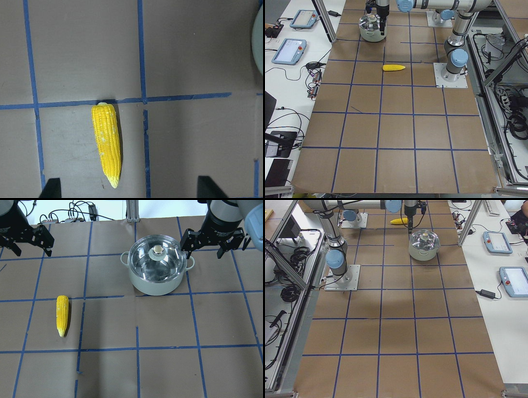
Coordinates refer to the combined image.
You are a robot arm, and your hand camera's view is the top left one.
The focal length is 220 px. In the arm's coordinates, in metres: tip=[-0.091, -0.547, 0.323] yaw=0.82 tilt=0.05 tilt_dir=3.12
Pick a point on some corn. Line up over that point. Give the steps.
Corn: pixel (107, 142)
Going straight down, the gripper lands at: (121, 116)
Gap right in the image ~ -0.029 m
Gap up in the image ~ -0.046 m
Image right, in the arm's axes = (cos(yaw), sin(yaw)) = (cos(0.82), sin(0.82)) = (0.682, 0.731)
Image up, in the arm's axes = (-sin(yaw), cos(yaw)) = (-0.731, 0.682)
Move = gap right * image right + gap up * image up = -0.029 * (0.682, 0.731) + (-0.046) * (-0.731, 0.682) = (0.014, -0.053) m
Goal = tip + move = (-0.091, -0.547) + (0.014, -0.053) = (-0.077, -0.600) m
Distance to move = sqrt(0.014**2 + (-0.053)**2) = 0.055 m
Lined up before moving (within 0.02 m)? 0.055 >= 0.02, so no
